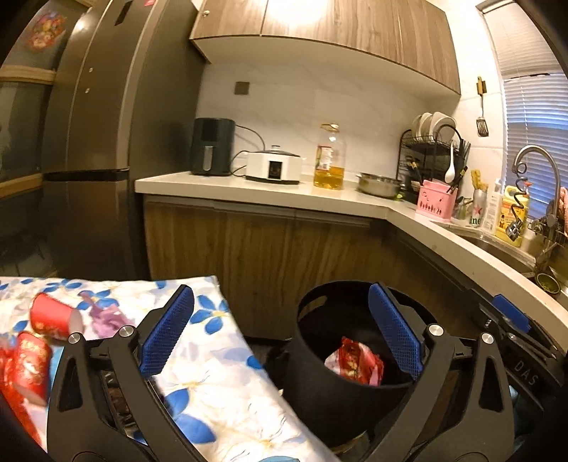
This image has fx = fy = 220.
In this photo, of the floral tablecloth at [213, 384] and the air fryer at [212, 146], the one closer to the camera is the floral tablecloth.
Of the spot at pixel [331, 246] and the black trash bin at [320, 377], the shallower in depth is the black trash bin at [320, 377].
The spot at pixel [331, 144] sits 1003 mm from the camera.
Depth comparison of the spot at pixel [315, 89] and the spot at pixel [356, 403]: the farther is the spot at pixel [315, 89].
The image puts the spot at pixel [184, 167] at a depth of 1136 mm.
Taking depth into account, the black trash bin at [320, 377] and the air fryer at [212, 146] are 1025 mm apart.
The camera sees the spot at pixel [227, 63] at a depth of 1044 mm.
From the lens, the spot at pixel [169, 118] is about 848 mm away.
